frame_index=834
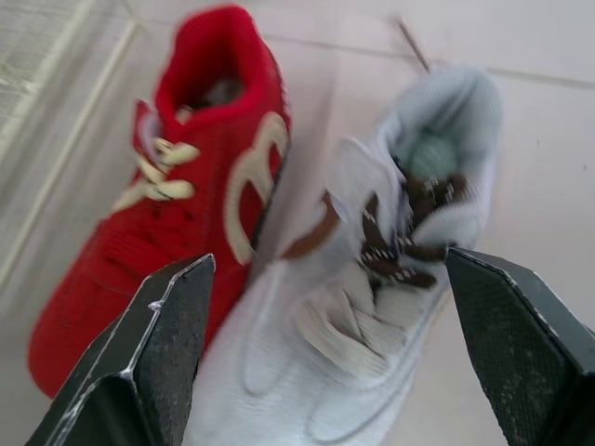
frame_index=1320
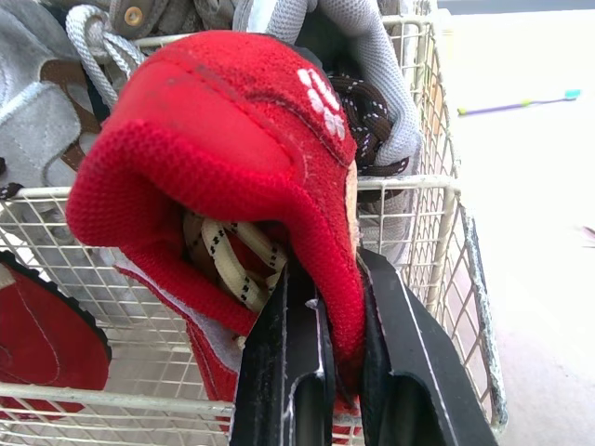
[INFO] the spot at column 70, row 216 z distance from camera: 6.1 centimetres
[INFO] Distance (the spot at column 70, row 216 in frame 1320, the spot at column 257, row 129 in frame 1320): 3.5 centimetres
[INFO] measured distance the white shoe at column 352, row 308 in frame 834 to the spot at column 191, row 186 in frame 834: 7.2 centimetres
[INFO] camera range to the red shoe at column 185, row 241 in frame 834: 13.6 centimetres
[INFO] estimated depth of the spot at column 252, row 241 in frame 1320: 8.9 centimetres
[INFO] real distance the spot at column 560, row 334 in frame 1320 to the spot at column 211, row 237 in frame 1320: 26.1 centimetres
